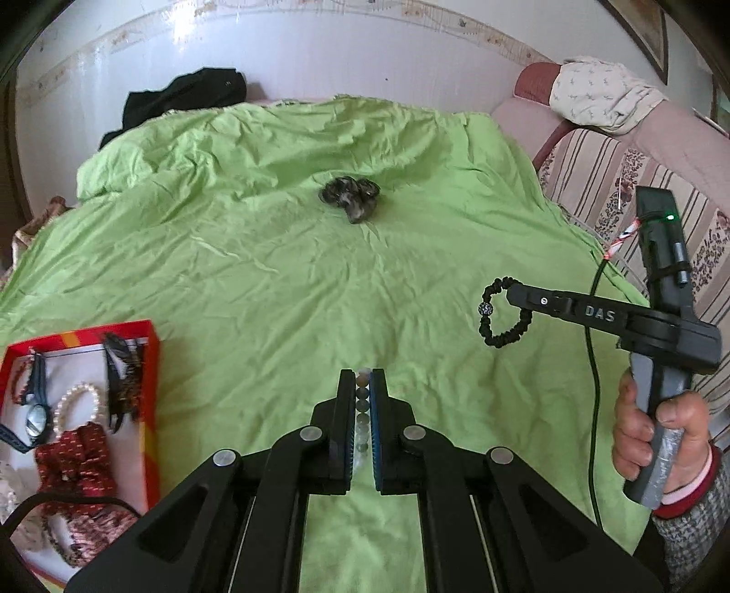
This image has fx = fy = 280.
> Need to know the nearer one: the spot at pixel (513, 251) or the spot at pixel (149, 252).
A. the spot at pixel (513, 251)
B. the spot at pixel (149, 252)
B
> Is the spot at pixel (238, 326) or is the spot at pixel (499, 233) the farther one from the camera?
A. the spot at pixel (499, 233)
B. the spot at pixel (238, 326)
A
> Verify: the spot at pixel (363, 195) has smaller depth from the camera than the spot at pixel (553, 148).
A. No
B. Yes
B
> The spot at pixel (442, 150) — depth?
A. 21.2 in
B. 43.0 in
C. 30.2 in
A
